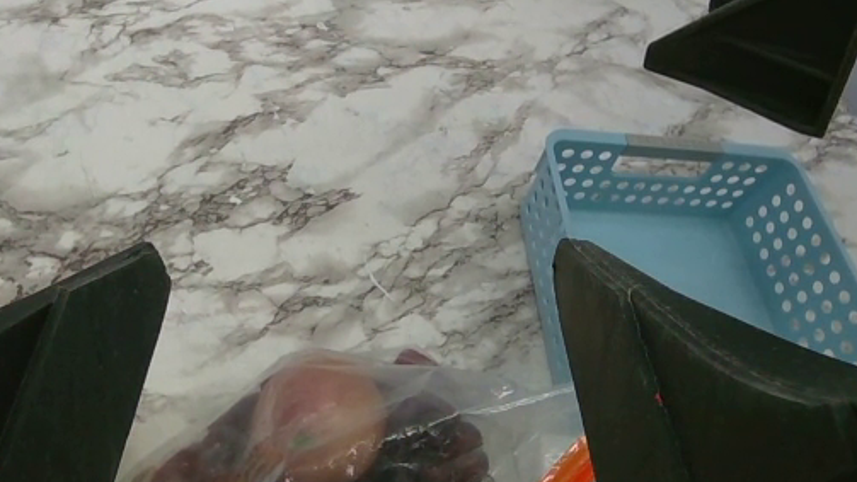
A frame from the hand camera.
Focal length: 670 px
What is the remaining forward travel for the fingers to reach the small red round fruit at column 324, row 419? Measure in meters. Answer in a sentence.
Along where the gripper points, the separation between its tips and the small red round fruit at column 324, row 419 is 0.010 m.
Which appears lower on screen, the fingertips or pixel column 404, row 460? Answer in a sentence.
In the image, pixel column 404, row 460 appears lower than the fingertips.
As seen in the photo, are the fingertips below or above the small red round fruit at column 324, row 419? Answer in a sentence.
The fingertips appear above the small red round fruit at column 324, row 419 in the photo.
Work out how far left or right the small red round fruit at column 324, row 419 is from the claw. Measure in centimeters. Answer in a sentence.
To line the gripper up with the small red round fruit at column 324, row 419, it needs to move 1.8 cm left.
